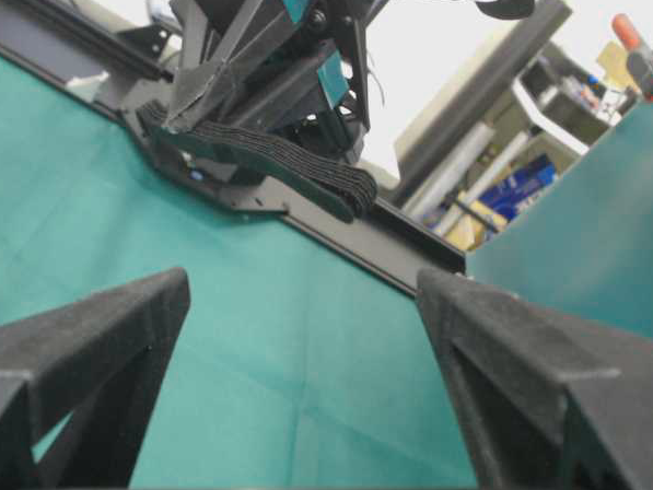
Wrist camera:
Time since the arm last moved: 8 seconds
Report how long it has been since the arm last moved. 8 seconds
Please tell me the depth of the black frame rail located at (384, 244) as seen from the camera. 36.4 in.
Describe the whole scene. A tilted view shows a green surface with creases, bordered by a dark rail that has black mechanical parts and a ribbed black strip near it. Two dark jaws reach in from the lower left and lower right. Beyond the rail, the background holds white surfaces and a clutter of items, including something blue and yellow.
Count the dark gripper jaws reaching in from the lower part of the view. Two
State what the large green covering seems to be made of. It seems to be made of fabric.
